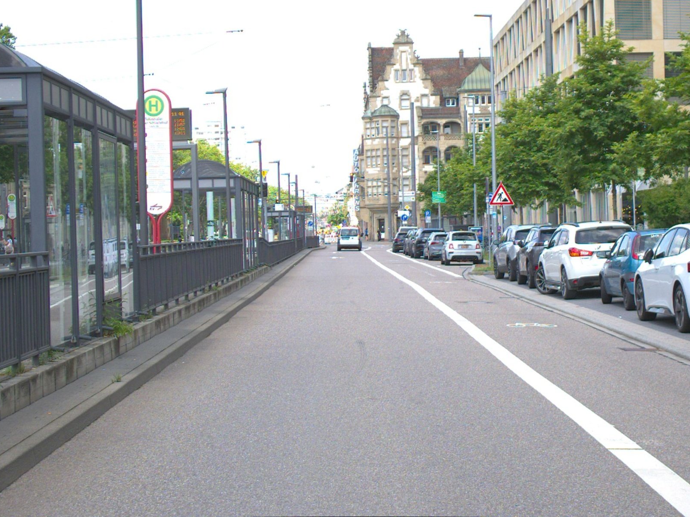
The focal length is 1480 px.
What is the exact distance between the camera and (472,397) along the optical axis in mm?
13592

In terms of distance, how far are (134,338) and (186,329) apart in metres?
4.64

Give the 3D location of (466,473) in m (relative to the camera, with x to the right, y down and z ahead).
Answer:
(0.77, 1.35, 9.35)

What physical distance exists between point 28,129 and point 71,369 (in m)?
3.96

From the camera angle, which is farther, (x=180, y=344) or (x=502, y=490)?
(x=180, y=344)

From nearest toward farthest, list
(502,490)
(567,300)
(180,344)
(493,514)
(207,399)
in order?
(493,514), (502,490), (207,399), (180,344), (567,300)

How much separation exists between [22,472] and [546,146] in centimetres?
5288

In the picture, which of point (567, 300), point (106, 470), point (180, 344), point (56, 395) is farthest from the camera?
point (567, 300)

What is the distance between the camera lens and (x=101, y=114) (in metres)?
15.5

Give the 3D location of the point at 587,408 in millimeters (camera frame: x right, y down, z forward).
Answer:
(2103, 1294, 12796)

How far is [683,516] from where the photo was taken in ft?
26.2

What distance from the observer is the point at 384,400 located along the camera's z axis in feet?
43.7

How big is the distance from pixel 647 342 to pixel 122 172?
7747mm

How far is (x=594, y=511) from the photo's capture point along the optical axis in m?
8.23

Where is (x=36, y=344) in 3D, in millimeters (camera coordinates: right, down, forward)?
(-2522, 693, 12092)

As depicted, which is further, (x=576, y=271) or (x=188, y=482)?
(x=576, y=271)

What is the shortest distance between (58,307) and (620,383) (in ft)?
18.8

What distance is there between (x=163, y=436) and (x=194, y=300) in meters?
13.5

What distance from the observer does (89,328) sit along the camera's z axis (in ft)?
52.5

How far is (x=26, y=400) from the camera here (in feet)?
36.2

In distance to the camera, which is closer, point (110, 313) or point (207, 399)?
point (207, 399)

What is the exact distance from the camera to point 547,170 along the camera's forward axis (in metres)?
60.2

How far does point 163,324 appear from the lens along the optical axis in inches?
736
